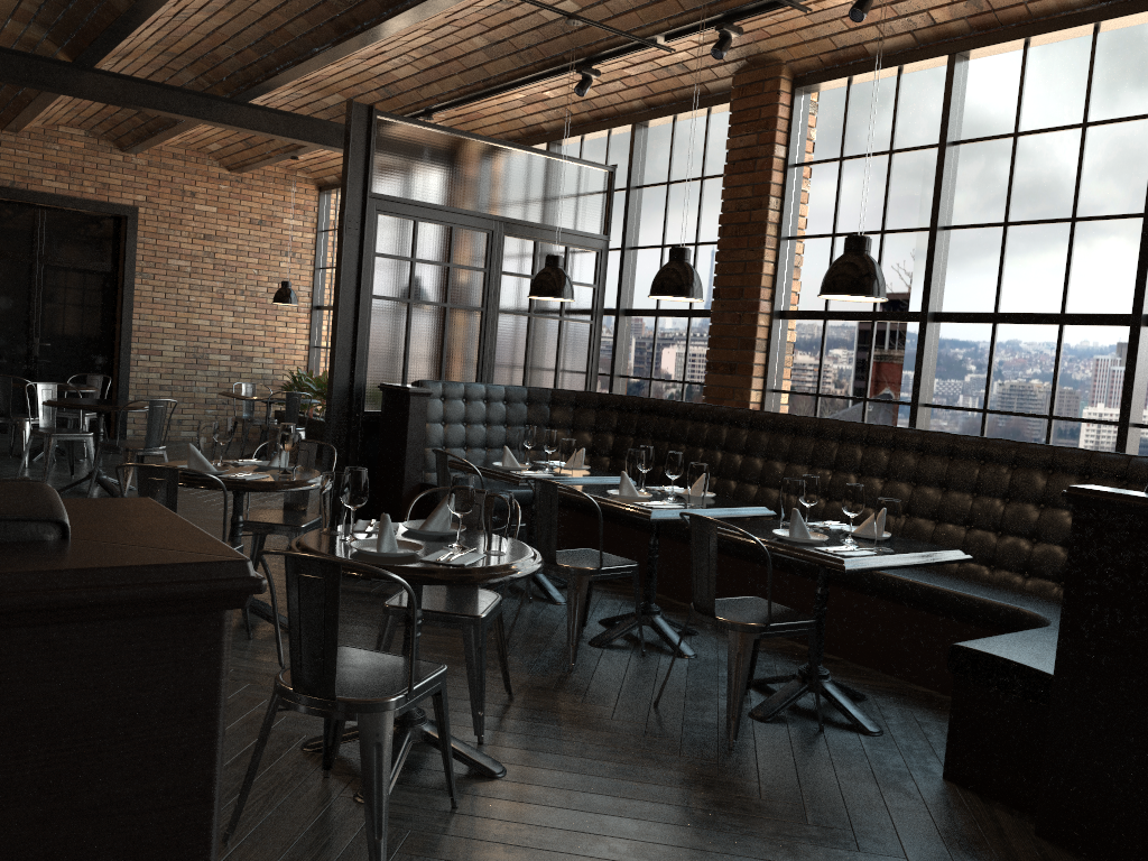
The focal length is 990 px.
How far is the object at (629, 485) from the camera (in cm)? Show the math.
Endpoints: (620, 472), (650, 498)
Actual size ≈ 20.3 cm
Size in the image = √((650 - 620)² + (498 - 472)²) = 40 px
Distance from the camera = focal length · actual size / size in the image = 990 · 20.3 / 40 = 502.4 cm
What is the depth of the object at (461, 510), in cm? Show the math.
Endpoints: (459, 485), (459, 550)
Actual size ≈ 22.0 cm
Size in the image = 550 - 485 = 65 px
Distance from the camera = focal length · actual size / size in the image = 990 · 22.0 / 65 = 335.1 cm
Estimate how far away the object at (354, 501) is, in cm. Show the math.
Endpoints: (351, 466), (351, 541)
Actual size ≈ 24.9 cm
Size in the image = 541 - 466 = 75 px
Distance from the camera = focal length · actual size / size in the image = 990 · 24.9 / 75 = 328.7 cm
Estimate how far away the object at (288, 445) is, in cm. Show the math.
Endpoints: (290, 423), (284, 471)
Actual size ≈ 23.5 cm
Size in the image = √((290 - 284)² + (471 - 423)²) = 48 px
Distance from the camera = focal length · actual size / size in the image = 990 · 23.5 / 48 = 484.7 cm
